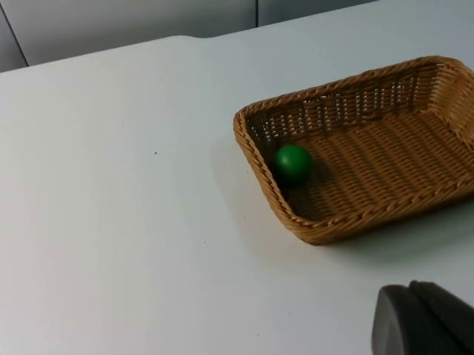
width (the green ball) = 4.2 cm
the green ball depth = 49.5 cm
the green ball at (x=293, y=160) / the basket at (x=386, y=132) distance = 14.7 cm
